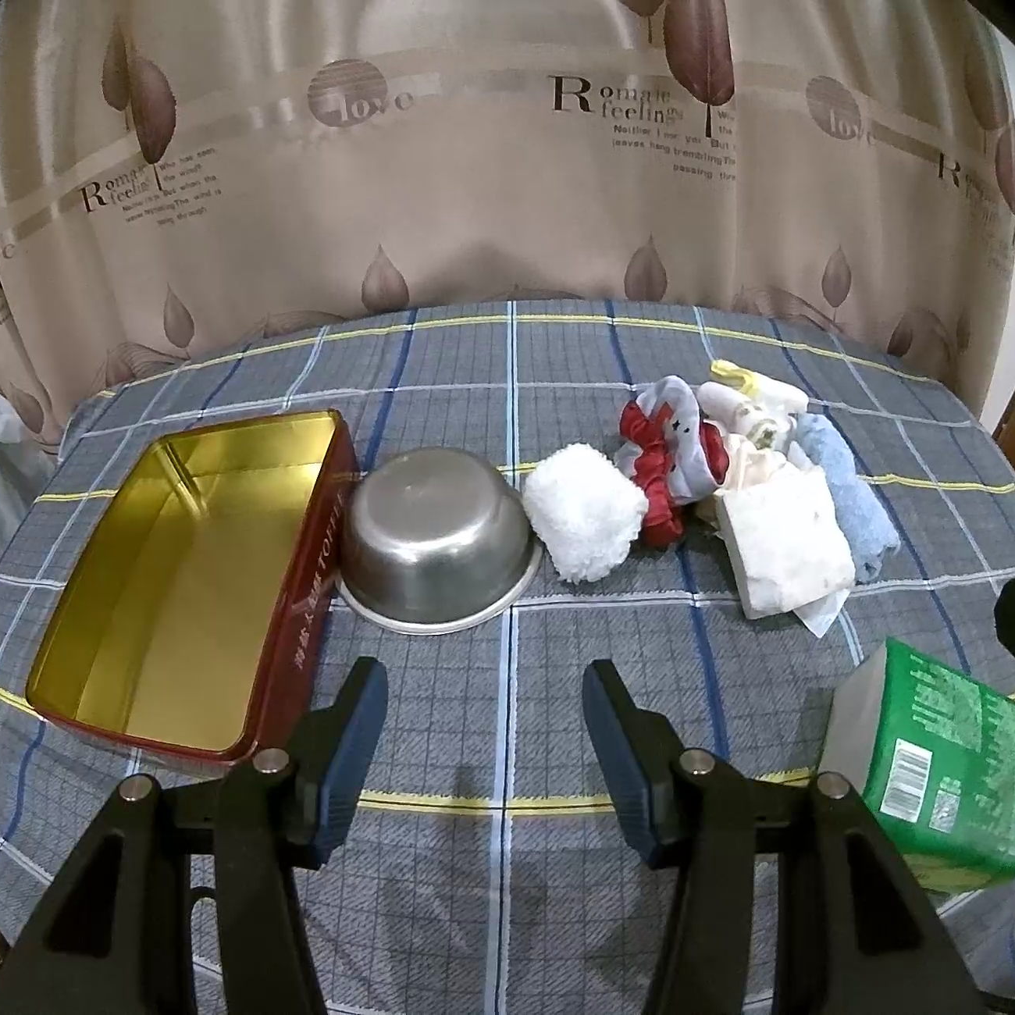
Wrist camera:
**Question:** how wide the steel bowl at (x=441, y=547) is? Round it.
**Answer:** 5 in

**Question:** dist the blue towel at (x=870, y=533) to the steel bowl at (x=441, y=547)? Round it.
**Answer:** 10 in

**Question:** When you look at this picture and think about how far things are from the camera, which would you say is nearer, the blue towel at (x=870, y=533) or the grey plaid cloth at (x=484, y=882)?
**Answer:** the grey plaid cloth

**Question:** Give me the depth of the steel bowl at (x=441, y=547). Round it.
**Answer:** 9 in

